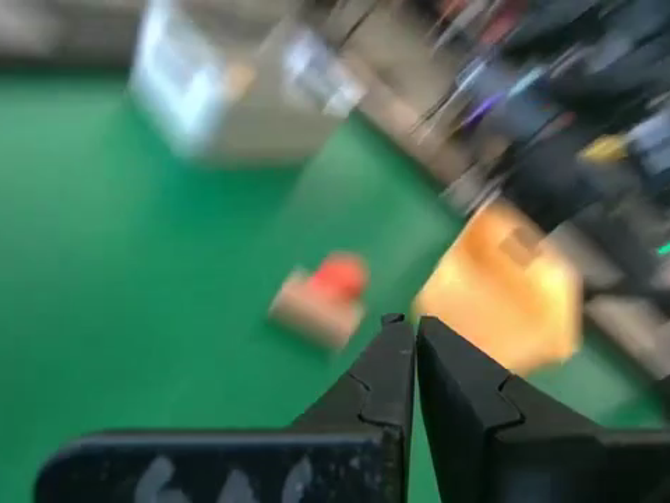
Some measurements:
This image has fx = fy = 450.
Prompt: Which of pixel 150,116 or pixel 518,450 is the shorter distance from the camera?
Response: Pixel 518,450.

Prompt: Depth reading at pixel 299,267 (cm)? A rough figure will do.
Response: 35 centimetres.

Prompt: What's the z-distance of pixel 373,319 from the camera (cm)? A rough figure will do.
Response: 35 centimetres.

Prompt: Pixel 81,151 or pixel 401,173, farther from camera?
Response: Pixel 401,173.

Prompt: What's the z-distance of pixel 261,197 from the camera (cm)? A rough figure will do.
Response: 38 centimetres.

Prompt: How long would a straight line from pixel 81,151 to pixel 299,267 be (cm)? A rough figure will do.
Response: 16 centimetres.

